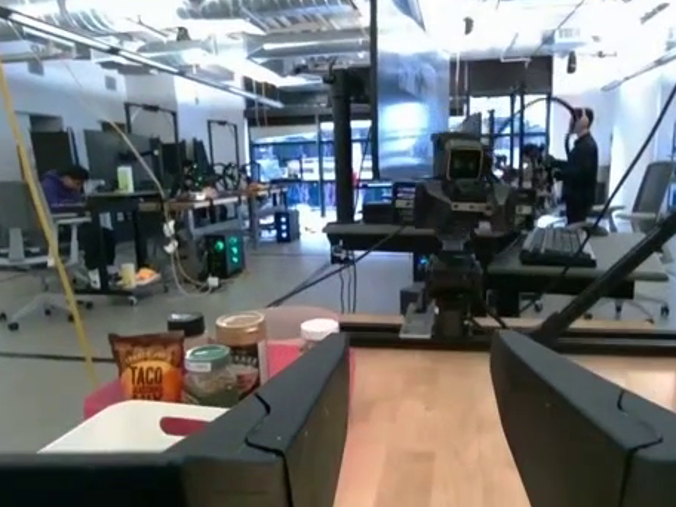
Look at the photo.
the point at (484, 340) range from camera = 73.8 centimeters.
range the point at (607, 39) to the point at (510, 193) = 518.1 centimeters.
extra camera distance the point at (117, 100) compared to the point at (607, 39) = 93.8 centimeters.
